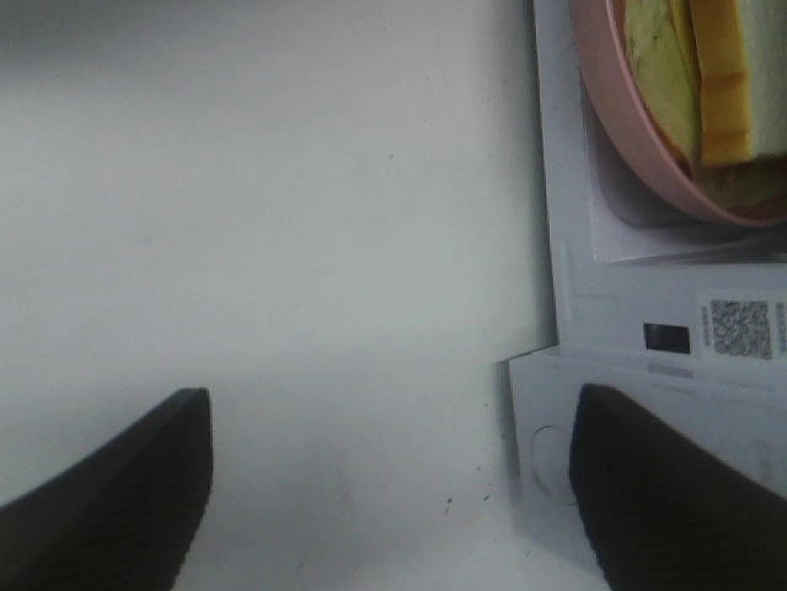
To keep clear of the sandwich located at column 715, row 75, should the operator jog the gripper to the right or left, as seen in the camera image? Answer: Left
Gripper's trailing side when heading for the qr sticker located at column 740, row 328, camera view: right or left? Answer: Left
